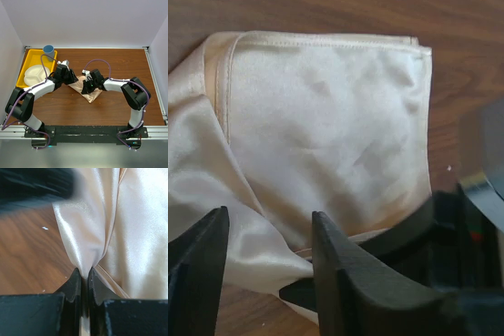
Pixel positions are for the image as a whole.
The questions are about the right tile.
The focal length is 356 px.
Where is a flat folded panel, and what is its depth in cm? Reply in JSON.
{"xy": [328, 120], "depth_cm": 25.3}
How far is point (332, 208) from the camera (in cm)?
26.5
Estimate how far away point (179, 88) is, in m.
0.19
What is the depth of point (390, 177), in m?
0.29
